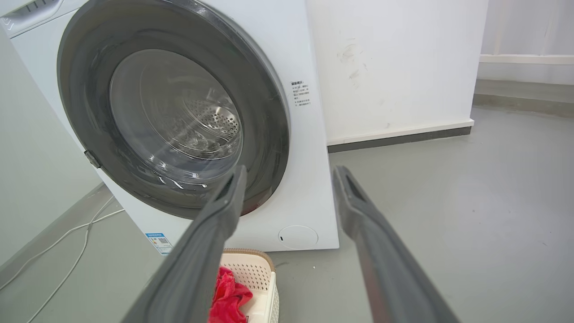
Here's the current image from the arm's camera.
Q1. Guess how far the spot at pixel (210, 255) is from the lens.
A1. 0.071 meters

Q2. Guess how far the cream perforated basket at (251, 269) is from the lens.
A2. 0.589 meters

Q3. Guess how far the spot at pixel (214, 38) is from the lens.
A3. 0.330 meters

Q4. Guess how far the white washing machine at (305, 189) is from the lens.
A4. 0.536 meters

Q5. Guess how far the spot at pixel (419, 128) is from the lens.
A5. 1.032 meters

Q6. Guess how far the spot at pixel (69, 309) is from the lens.
A6. 0.699 meters

Q7. I want to know how far the spot at pixel (376, 95) is from the camera.
A7. 0.978 meters

Q8. If I'm looking through this camera, how far away is the spot at pixel (331, 21)?
A8. 0.849 meters

